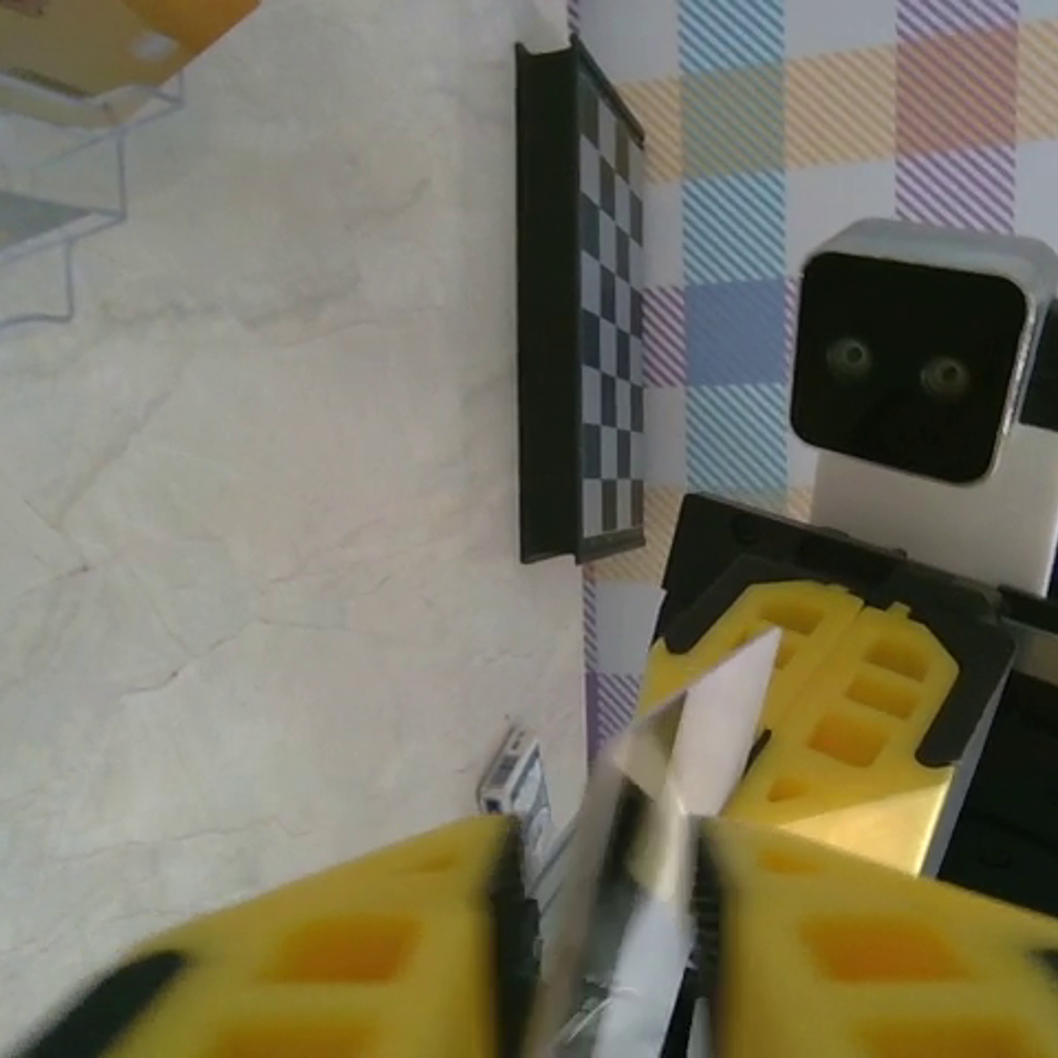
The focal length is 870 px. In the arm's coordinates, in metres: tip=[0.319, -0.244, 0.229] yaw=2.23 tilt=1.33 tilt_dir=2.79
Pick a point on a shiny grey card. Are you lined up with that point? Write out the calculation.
Shiny grey card: at (684, 761)
Going straight down, the gripper lands at: (607, 859)
Offset right in the image ≈ 0.010 m
Offset up in the image ≈ 0.009 m
Image right, in the arm's axes = (cos(yaw), sin(yaw)) = (cos(2.23), sin(2.23)) = (-0.612, 0.790)
Image up, in the arm's axes = (-sin(yaw), cos(yaw)) = (-0.790, -0.612)
Move = offset right × image right + offset up × image up = 0.010 × (-0.612, 0.790) + 0.009 × (-0.790, -0.612) = (-0.013, 0.002) m
Target = tip + move = (0.319, -0.244) + (-0.013, 0.002) = (0.306, -0.242) m
Distance to move = √((-0.013)² + 0.002²) = 0.013 m
Lined up (within 0.02 m)? 0.013 < 0.02, so yes
